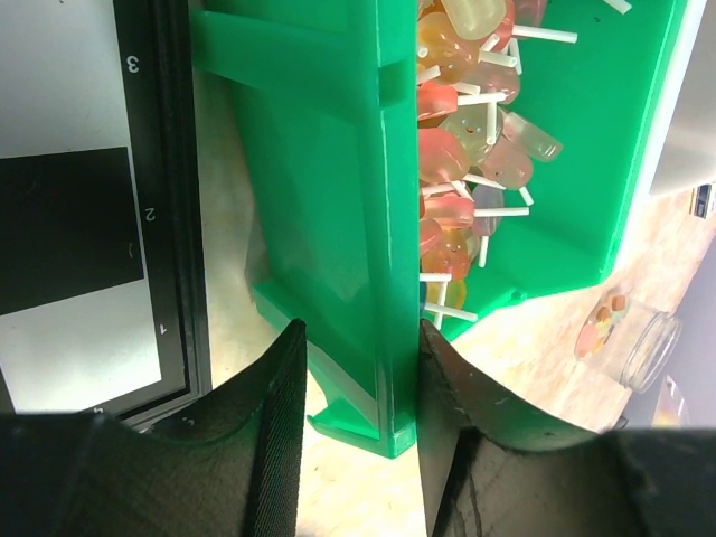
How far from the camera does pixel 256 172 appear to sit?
148mm

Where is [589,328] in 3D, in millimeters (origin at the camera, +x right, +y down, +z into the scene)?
(225, 58, 466)

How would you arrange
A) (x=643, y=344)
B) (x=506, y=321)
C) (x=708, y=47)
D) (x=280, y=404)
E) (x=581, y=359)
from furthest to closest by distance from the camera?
(x=581, y=359) > (x=643, y=344) > (x=506, y=321) > (x=708, y=47) > (x=280, y=404)

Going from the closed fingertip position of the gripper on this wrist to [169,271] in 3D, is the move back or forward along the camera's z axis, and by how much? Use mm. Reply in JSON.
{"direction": "back", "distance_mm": 19}

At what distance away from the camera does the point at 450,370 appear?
101 mm

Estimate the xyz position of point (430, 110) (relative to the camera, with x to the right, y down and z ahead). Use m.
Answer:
(0.022, -0.049, 0.149)

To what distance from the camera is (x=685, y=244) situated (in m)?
0.612

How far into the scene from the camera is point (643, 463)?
3.3 centimetres

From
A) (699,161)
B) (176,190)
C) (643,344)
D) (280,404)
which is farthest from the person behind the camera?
(643,344)

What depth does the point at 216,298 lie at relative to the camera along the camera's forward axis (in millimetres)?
169

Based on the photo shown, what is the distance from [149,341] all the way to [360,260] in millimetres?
68

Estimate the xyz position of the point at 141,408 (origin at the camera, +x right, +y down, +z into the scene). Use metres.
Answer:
(-0.064, 0.042, 0.143)

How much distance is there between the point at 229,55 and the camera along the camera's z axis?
0.110 m

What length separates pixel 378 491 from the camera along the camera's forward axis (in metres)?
0.323

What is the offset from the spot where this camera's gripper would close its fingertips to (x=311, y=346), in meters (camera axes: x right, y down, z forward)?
(-0.017, 0.006, 0.009)

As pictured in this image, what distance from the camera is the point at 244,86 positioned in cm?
13.0

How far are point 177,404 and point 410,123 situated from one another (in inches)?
4.45

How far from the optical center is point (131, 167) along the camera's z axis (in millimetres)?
112

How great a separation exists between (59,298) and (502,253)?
0.577 feet

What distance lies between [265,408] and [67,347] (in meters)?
0.068

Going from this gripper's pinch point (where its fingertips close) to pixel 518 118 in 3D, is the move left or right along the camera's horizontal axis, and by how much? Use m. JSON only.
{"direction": "right", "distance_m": 0.056}

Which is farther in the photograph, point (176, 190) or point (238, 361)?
point (238, 361)

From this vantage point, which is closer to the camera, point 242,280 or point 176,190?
point 176,190

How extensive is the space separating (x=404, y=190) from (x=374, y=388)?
5.8 cm

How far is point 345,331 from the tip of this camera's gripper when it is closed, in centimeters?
1.7

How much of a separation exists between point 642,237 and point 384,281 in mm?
465

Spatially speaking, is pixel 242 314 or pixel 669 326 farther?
pixel 669 326
